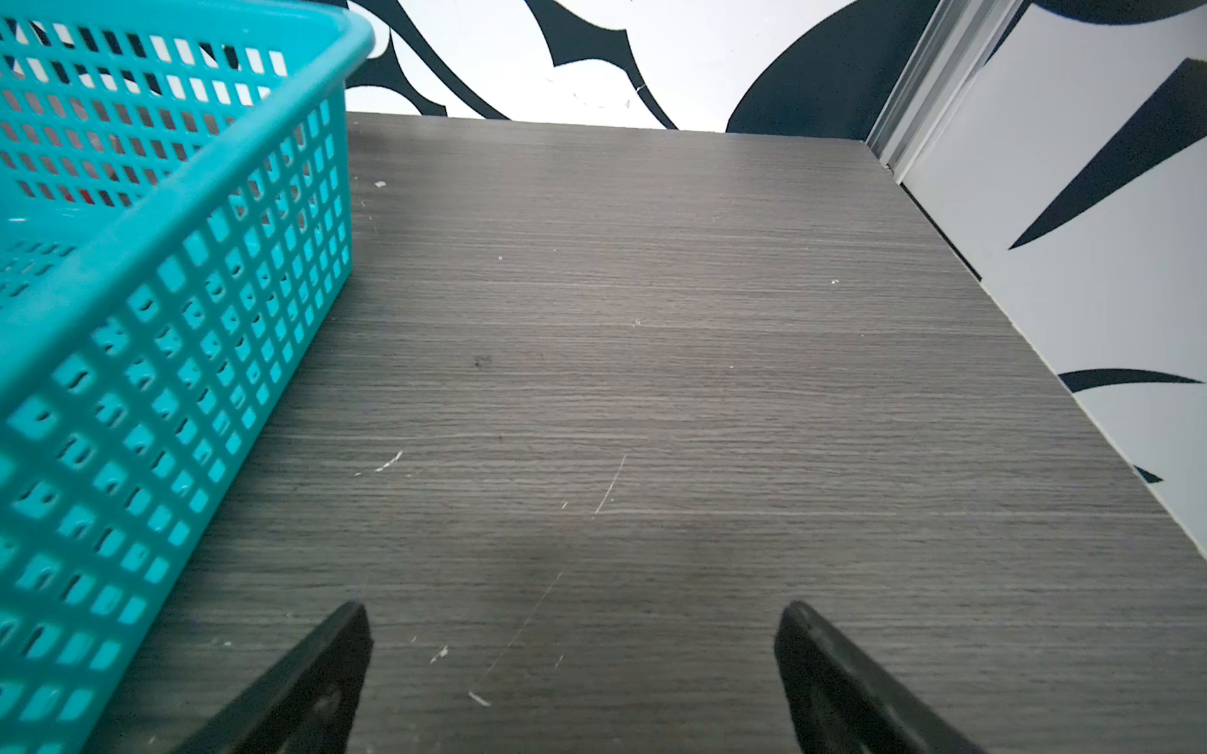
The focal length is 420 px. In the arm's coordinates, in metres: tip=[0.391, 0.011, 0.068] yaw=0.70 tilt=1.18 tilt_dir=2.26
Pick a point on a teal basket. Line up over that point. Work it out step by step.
Teal basket: at (178, 229)
Going straight down, the gripper lands at: (587, 666)
Offset right in the picture ~ -0.099 m
Offset up in the picture ~ 0.065 m
Picture right, in the arm's axes = (cos(yaw), sin(yaw)) = (cos(0.70), sin(0.70)) = (0.765, 0.644)
Picture up, in the arm's axes = (-sin(yaw), cos(yaw)) = (-0.644, 0.765)
Move = offset right * picture right + offset up * picture up = -0.099 * (0.765, 0.644) + 0.065 * (-0.644, 0.765) = (-0.118, -0.014) m
Goal = tip + move = (0.391, 0.011) + (-0.118, -0.014) = (0.273, -0.003) m
Length of the move = sqrt((-0.118)**2 + (-0.014)**2) = 0.119 m
Already lined up (within 0.02 m)? 0.119 >= 0.02, so no
